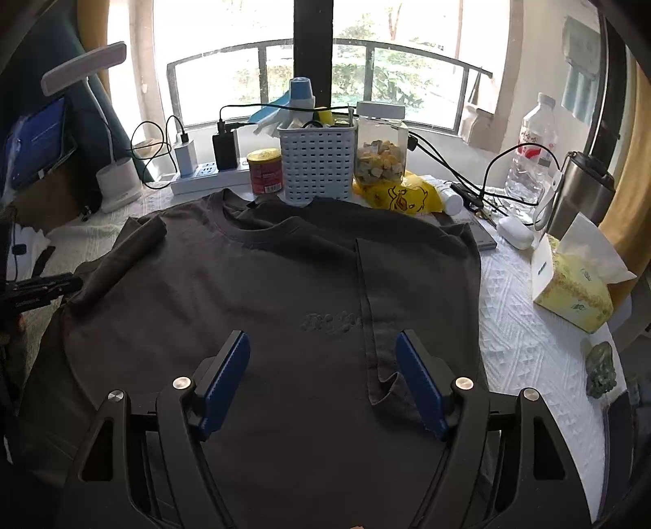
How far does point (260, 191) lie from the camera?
36.4cm

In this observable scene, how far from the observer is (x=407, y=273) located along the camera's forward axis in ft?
0.79

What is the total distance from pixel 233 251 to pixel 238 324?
9.9 centimetres

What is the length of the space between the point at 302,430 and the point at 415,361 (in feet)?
0.36

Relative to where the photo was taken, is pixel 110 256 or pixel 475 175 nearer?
pixel 110 256

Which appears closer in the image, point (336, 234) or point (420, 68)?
point (336, 234)

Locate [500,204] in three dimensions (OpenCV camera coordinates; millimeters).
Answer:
(307, -106, 345)

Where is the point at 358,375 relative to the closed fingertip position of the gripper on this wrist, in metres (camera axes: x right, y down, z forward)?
(0.026, 0.047, 0.049)

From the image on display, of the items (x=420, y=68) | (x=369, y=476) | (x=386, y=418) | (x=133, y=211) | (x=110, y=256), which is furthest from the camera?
(x=420, y=68)

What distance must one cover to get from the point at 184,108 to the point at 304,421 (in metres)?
2.21

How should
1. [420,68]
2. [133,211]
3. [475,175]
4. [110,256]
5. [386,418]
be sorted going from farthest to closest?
[475,175] → [420,68] → [133,211] → [110,256] → [386,418]

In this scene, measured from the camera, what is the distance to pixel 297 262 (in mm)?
263

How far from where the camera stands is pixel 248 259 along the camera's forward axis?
267 mm

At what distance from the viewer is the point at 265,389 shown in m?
0.17

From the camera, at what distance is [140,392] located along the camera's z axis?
154 mm

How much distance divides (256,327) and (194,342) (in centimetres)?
5.9

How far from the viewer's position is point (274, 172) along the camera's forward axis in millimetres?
349

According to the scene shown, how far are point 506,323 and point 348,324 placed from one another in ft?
0.55

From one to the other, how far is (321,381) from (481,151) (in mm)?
2099

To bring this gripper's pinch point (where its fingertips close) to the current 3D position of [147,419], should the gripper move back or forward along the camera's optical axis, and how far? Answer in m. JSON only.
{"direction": "back", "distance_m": 0.073}

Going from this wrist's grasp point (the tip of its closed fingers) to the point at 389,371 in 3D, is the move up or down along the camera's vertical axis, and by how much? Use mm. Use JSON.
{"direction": "down", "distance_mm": 43}

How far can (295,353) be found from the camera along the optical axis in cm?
19.2

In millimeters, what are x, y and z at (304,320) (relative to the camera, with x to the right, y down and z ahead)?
(-16, 47, 215)

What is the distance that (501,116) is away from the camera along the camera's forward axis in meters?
1.29

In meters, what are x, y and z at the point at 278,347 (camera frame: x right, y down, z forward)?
(-0.036, 0.066, 0.196)

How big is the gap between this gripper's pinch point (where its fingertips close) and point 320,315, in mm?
89

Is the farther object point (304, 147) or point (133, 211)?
point (133, 211)
